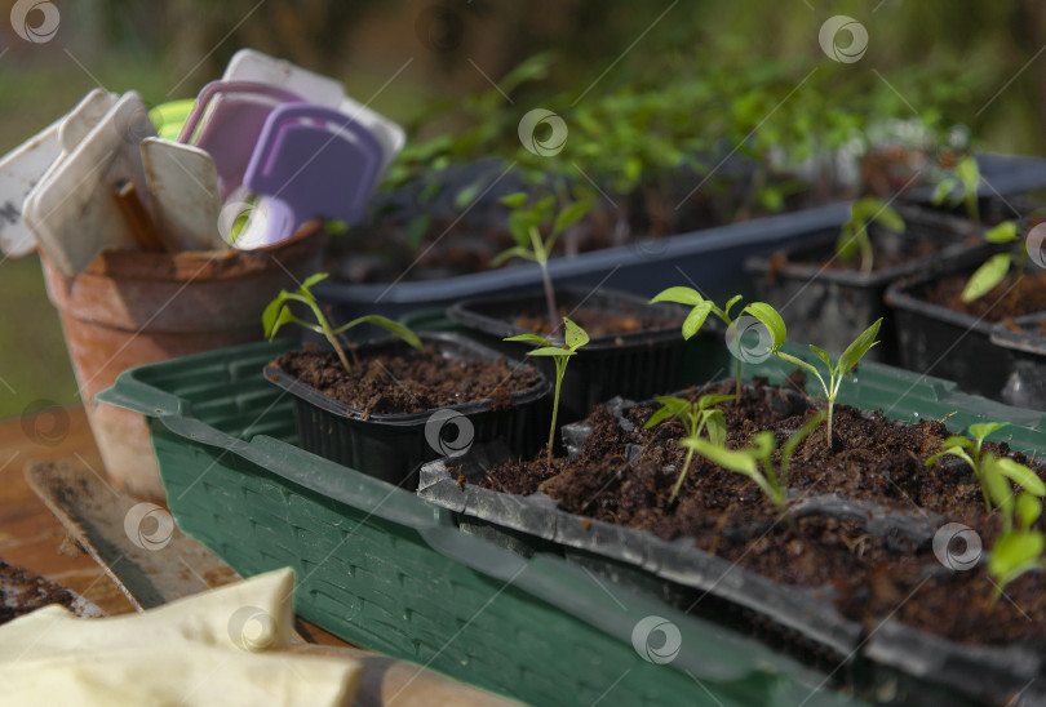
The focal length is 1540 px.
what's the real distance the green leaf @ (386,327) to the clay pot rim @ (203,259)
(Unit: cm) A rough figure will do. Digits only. 8
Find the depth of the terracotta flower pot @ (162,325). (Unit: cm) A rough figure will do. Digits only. 57
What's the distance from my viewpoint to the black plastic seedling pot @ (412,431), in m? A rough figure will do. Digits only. 0.49
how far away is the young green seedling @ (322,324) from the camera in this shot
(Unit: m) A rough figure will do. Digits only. 0.52
